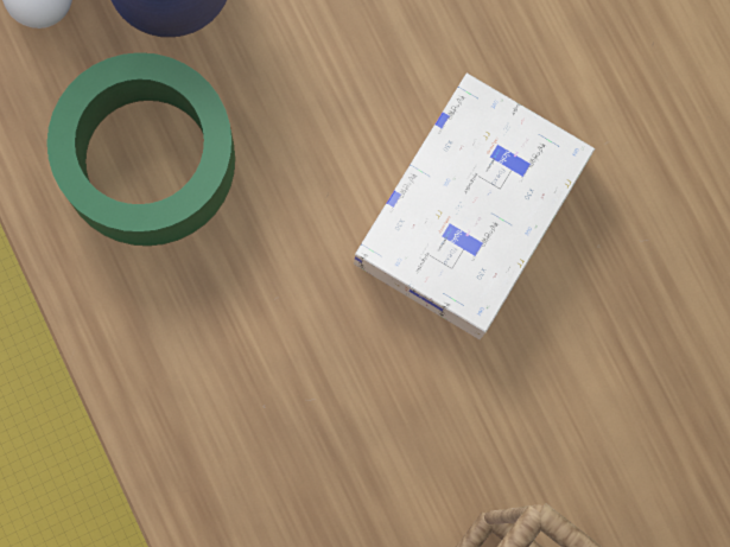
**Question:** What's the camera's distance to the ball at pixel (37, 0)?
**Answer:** Approximately 95.8 cm.

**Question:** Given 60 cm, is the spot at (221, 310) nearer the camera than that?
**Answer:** No.

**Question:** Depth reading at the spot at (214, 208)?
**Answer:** Approximately 96.4 cm.

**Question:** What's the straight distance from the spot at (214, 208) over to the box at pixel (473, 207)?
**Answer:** Approximately 15.7 cm.

